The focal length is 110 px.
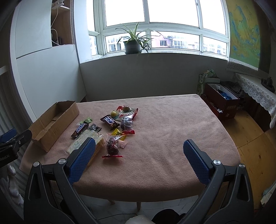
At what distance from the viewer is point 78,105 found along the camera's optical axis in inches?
20.44

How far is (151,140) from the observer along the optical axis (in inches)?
11.61

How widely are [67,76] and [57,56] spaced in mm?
198

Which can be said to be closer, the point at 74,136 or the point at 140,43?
the point at 74,136

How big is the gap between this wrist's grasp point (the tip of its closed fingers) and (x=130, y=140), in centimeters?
18.6

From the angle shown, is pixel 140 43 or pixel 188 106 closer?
pixel 188 106

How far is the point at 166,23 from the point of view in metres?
1.183

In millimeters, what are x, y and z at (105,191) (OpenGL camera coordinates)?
(-74, -187, -177)

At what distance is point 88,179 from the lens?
19.3cm

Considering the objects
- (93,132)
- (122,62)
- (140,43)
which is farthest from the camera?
(122,62)

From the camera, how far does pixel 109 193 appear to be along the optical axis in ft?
0.577

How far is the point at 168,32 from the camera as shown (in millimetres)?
1262

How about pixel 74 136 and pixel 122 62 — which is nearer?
pixel 74 136

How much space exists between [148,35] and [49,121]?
158.2 cm

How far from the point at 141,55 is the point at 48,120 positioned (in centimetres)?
79.8

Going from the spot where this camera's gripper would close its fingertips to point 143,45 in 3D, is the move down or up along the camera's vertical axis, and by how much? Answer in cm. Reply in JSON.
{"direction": "up", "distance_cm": 46.0}

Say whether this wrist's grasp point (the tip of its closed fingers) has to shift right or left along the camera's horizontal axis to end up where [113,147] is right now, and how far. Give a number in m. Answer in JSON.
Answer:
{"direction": "left", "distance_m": 0.064}

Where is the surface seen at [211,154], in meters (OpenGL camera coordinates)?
(0.199, -0.124, -0.217)

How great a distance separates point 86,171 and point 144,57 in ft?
2.793

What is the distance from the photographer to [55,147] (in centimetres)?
27.5

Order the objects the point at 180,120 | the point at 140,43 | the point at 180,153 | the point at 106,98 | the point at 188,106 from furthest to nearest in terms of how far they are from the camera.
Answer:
the point at 106,98 > the point at 140,43 > the point at 188,106 > the point at 180,120 > the point at 180,153

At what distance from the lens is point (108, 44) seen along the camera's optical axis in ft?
4.540

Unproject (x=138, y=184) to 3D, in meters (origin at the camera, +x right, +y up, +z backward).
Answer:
(-0.001, -0.166, -0.189)

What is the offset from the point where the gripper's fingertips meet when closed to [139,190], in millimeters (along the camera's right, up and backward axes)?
(1, -141, -49)

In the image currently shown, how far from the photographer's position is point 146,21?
1.166 meters

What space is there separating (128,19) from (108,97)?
48.72 inches

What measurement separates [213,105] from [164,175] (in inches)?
29.51
